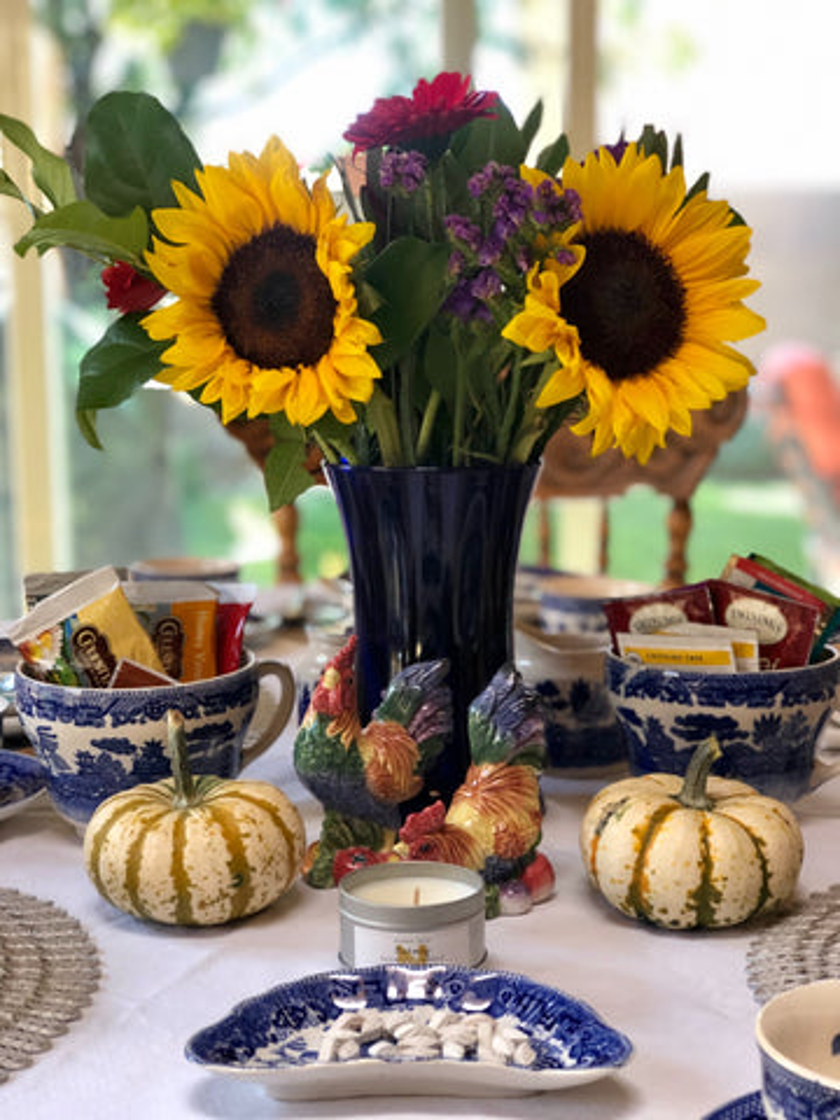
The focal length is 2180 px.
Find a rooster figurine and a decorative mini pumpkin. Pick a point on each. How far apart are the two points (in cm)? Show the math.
Rooster figurine: at (367, 754), depth ≈ 111.4 cm
Decorative mini pumpkin: at (194, 845), depth ≈ 105.8 cm
Offset in the image plane ≈ 9.1 cm
Depth offset = 111.4 − 105.8 = 5.6 cm
Straight-line distance = √(offset in the image plane² + depth offset²) = √(9.1² + 5.6²) = 10.7 cm
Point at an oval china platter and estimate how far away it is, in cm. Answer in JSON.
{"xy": [383, 1016], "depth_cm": 94.3}
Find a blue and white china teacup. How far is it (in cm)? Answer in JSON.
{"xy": [138, 729], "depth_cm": 115.5}
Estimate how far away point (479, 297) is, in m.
1.083
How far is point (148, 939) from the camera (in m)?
1.068
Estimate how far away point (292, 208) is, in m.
1.082
